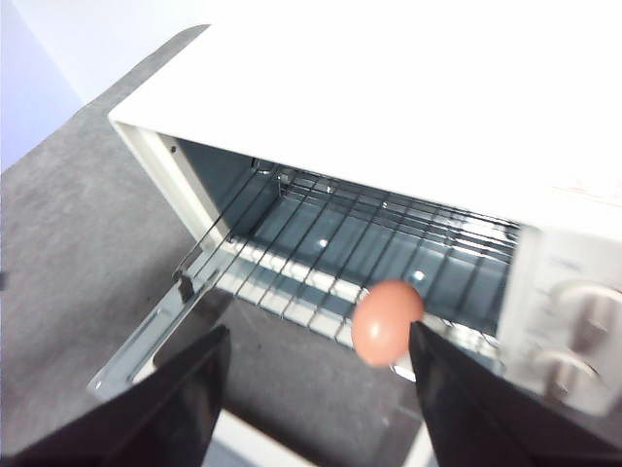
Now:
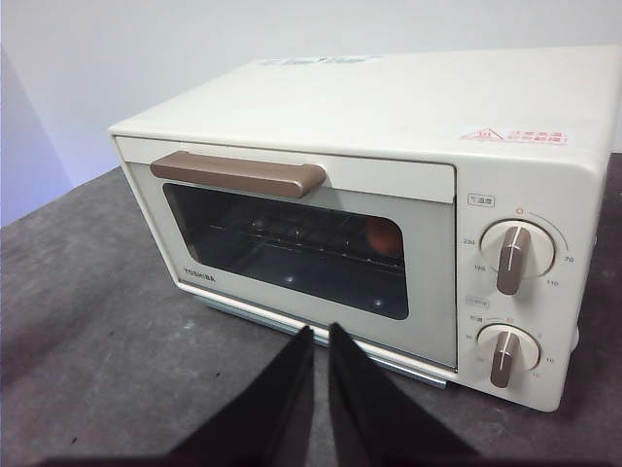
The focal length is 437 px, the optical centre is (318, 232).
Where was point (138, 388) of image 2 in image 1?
hidden
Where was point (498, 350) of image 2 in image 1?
[556, 384]
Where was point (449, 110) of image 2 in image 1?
[527, 122]
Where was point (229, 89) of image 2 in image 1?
[244, 45]
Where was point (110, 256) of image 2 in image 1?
[130, 204]
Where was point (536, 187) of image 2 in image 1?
out of view
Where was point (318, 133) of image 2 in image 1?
[366, 156]
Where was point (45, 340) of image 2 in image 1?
[84, 305]
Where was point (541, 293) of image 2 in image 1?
[614, 344]
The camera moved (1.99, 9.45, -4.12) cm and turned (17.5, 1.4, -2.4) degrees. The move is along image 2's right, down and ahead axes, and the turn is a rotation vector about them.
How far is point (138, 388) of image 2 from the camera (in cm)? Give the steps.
Same point in image 1: hidden, so can't triangulate
Estimated depth ≈ 39.3 cm
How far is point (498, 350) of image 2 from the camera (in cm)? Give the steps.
Same point in image 1: (556, 384)
Lens distortion: small
Without the rotation = (556, 384) rotated by (-17.5, -1.4, 2.4) degrees = (573, 566)
Disparity in y = 566 - 350 = 216 px
Pixels from centre = 566 - 232 = 334 px
Depth = (focal length * move down - pixels from centre * move ahead) / disparity = (437 * 9.45 - 334 * (-4.12)) / 216 = (4129.65 - (-1376.08)) / 216 = 5505.73 / 216 = 25.5 cm
